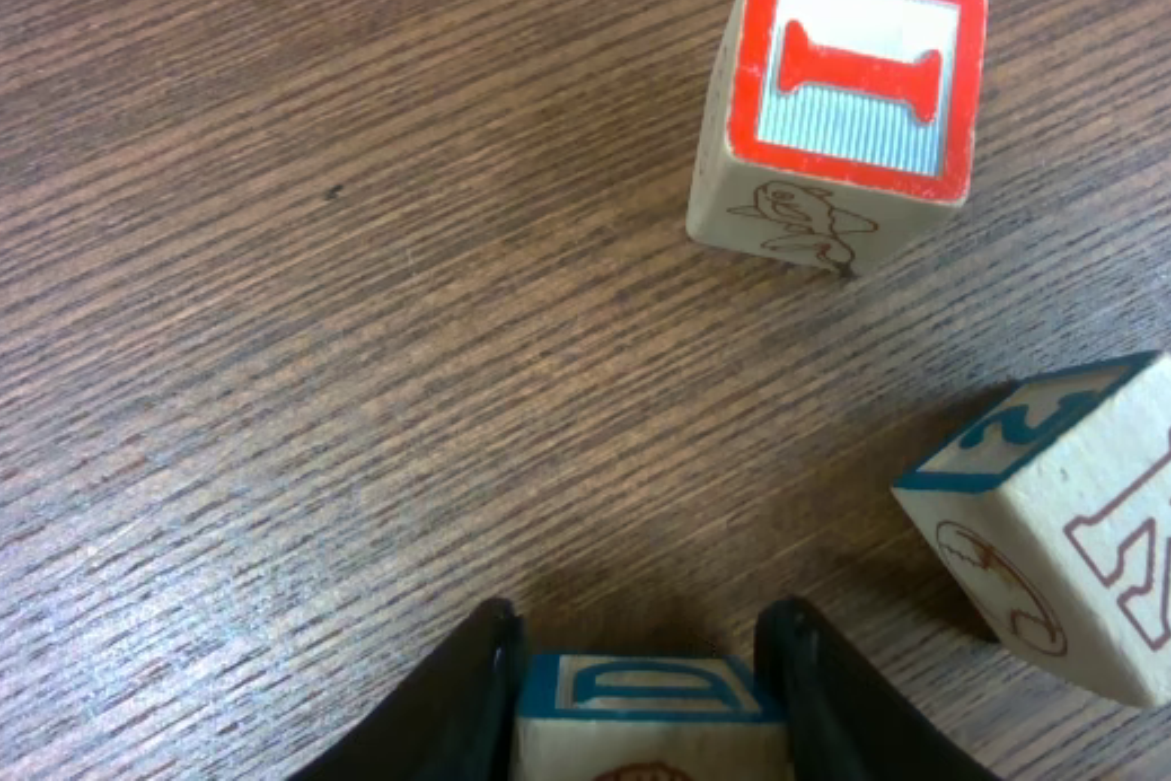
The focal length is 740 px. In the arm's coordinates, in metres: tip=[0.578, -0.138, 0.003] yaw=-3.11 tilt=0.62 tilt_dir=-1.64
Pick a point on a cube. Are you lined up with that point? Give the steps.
Cube: at (1124, 542)
Spot straight below the gripper: (644, 636)
Gap right in the image ~ 0.052 m
Gap up in the image ~ 0.013 m
Image right, in the arm's axes = (cos(yaw), sin(yaw)) = (cos(-3.11), sin(-3.11)) = (-1.000, -0.032)
Image up, in the arm's axes = (-sin(yaw), cos(yaw)) = (0.032, -1.000)
Move = gap right * image right + gap up * image up = 0.052 * (-1.000, -0.032) + 0.013 * (0.032, -1.000) = (-0.052, -0.015) m
Goal = tip + move = (0.578, -0.138) + (-0.052, -0.015) = (0.526, -0.153) m
Length of the move = sqrt((-0.052)**2 + (-0.015)**2) = 0.054 m
Lined up (within 0.02 m)? 0.054 >= 0.02, so no
